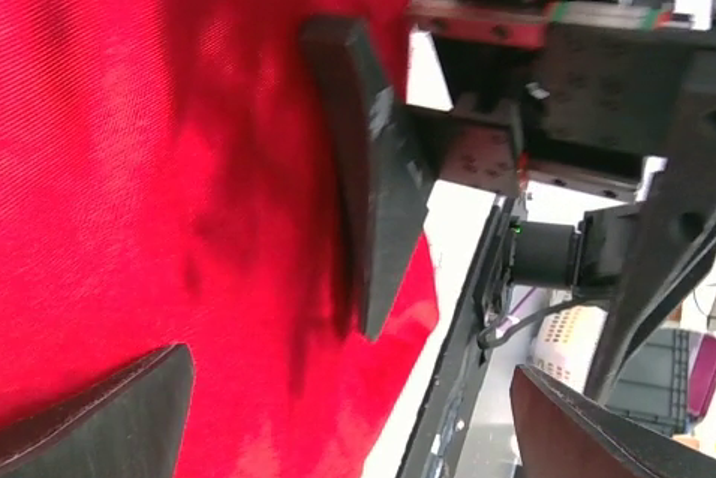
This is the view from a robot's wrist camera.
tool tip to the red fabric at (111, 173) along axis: 0.02 m
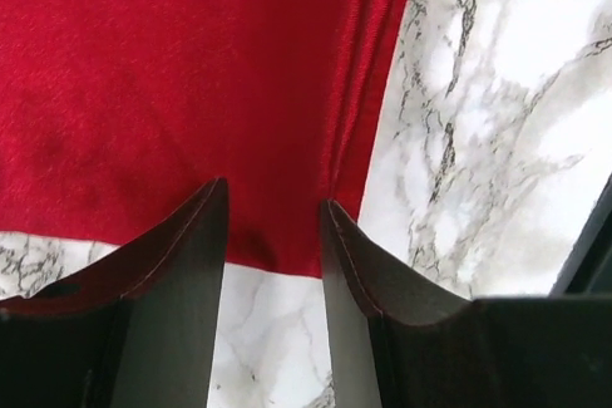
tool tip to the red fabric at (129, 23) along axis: 0.04 m
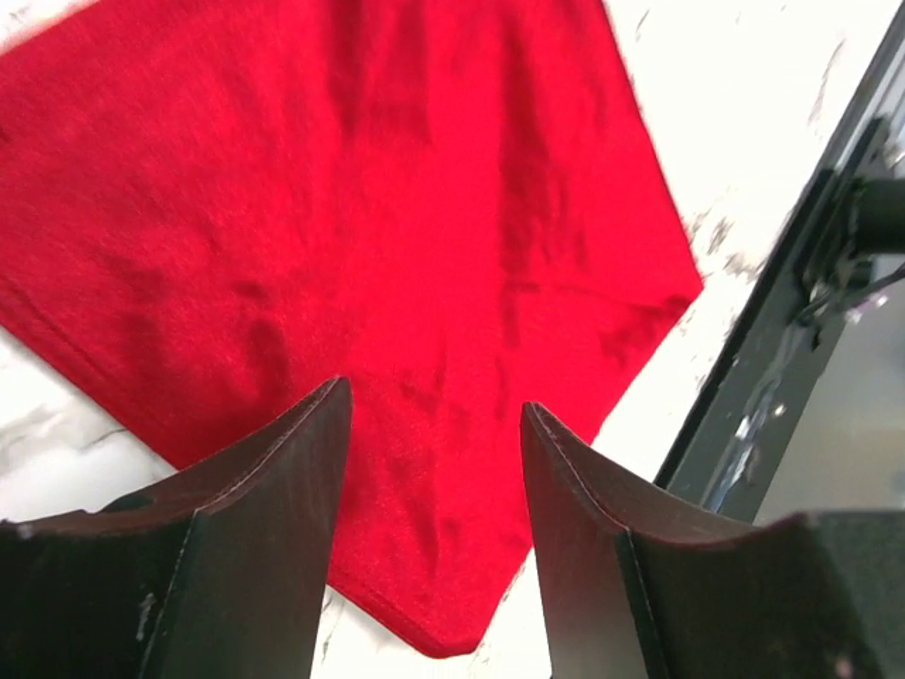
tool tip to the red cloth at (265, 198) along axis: 0.06 m
